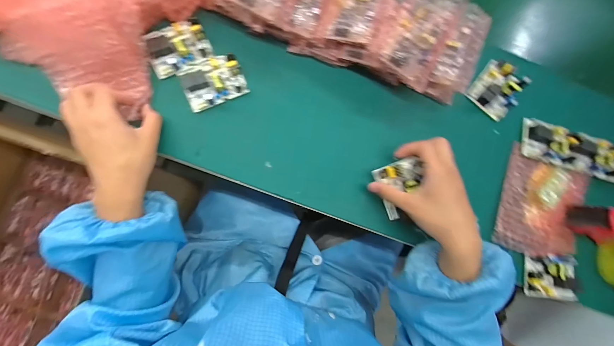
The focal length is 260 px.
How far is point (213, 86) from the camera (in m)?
0.344
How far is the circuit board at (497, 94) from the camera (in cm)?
40.7
